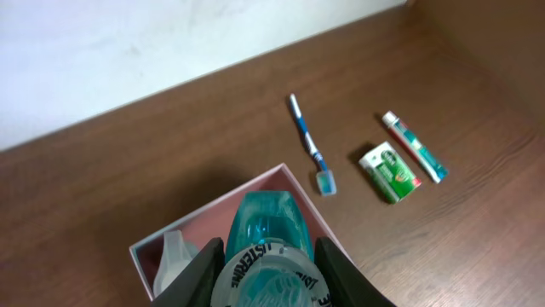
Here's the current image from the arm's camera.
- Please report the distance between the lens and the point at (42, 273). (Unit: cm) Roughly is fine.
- 33 cm
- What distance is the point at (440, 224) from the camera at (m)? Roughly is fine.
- 0.44 m
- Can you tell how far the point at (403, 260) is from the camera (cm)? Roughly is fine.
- 41 cm
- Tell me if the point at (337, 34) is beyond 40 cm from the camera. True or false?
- true
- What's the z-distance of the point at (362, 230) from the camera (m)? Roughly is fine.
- 0.42 m
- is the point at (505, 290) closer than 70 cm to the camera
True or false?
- true
